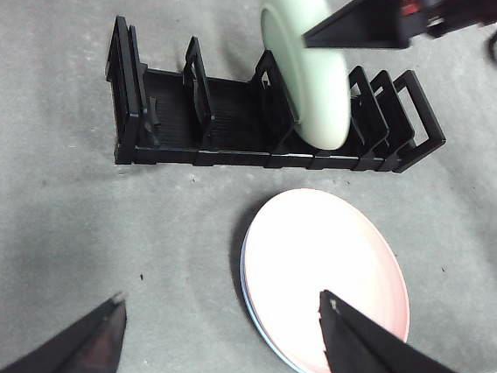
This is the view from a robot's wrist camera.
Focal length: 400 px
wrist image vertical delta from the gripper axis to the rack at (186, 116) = 0.011 meters up
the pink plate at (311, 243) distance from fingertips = 0.341 meters
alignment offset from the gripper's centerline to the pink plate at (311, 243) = 0.098 meters right; 0.123 meters down
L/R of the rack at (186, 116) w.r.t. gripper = left
